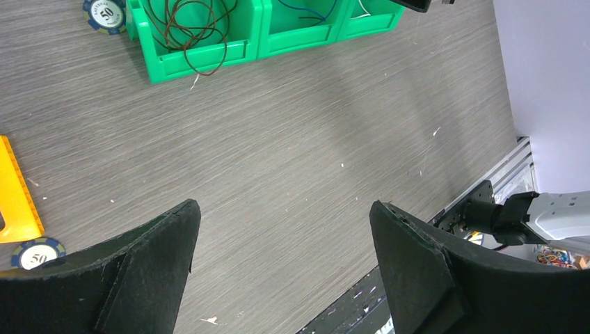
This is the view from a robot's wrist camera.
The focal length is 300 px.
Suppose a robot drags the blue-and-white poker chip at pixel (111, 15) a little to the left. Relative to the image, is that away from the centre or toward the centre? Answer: Away from the centre
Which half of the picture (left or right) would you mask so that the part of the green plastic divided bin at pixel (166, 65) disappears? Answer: Left
